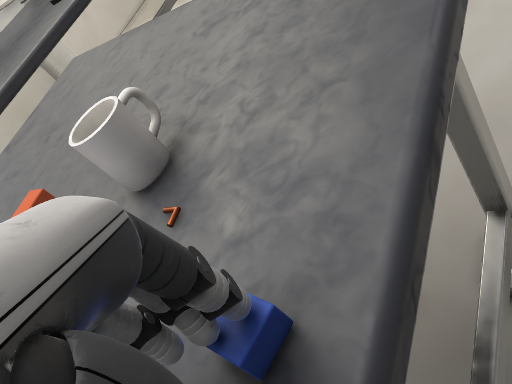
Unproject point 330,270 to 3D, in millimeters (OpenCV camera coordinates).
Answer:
(47, 49, 300)

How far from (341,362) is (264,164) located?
193 mm

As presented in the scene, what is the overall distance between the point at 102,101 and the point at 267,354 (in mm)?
327

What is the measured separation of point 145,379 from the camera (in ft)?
0.334

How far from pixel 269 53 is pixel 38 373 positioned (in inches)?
18.80

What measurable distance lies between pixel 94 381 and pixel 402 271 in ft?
0.720

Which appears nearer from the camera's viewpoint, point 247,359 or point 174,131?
point 247,359

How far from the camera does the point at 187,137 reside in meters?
0.517

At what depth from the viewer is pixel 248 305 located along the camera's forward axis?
0.272 metres

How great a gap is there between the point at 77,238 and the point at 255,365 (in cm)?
17.5

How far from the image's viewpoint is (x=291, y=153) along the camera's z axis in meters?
0.395

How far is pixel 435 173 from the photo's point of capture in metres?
0.330

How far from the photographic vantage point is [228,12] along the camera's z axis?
26.51 inches

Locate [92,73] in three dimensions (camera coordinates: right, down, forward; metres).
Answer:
(-0.304, -0.220, 0.883)

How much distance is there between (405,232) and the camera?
0.957 ft

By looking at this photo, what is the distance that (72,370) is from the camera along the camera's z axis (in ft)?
0.316

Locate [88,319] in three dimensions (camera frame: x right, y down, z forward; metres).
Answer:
(-0.044, 0.033, 0.124)

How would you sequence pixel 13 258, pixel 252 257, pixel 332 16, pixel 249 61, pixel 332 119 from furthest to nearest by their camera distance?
pixel 249 61 > pixel 332 16 > pixel 332 119 > pixel 252 257 > pixel 13 258

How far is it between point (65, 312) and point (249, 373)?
0.604 ft

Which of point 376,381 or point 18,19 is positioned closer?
point 376,381

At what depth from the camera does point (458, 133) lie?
0.706 m

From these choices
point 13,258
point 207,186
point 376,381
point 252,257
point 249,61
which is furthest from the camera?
point 249,61
